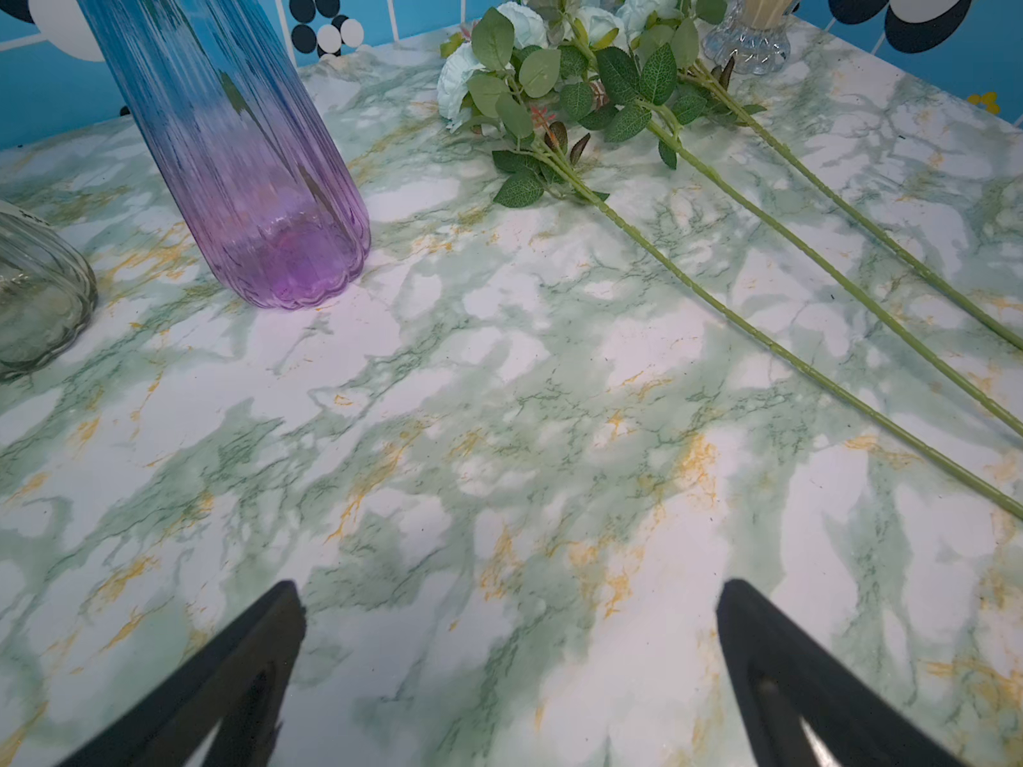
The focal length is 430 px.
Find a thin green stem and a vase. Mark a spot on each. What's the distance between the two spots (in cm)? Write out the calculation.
Thin green stem: pixel (701, 166), depth: about 34.4 cm
Vase: pixel (249, 161), depth: about 23.4 cm
Gap in the image plane: about 30.1 cm
Depth gap = 34.4 - 23.4 = 11.0 cm
Total distance = sqrt(gap in the image plane^2 + depth gap^2) = sqrt(30.1^2 + 11.0^2) = 32.0 cm
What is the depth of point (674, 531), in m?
0.228
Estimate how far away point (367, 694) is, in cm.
19.1
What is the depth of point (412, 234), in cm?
33.7
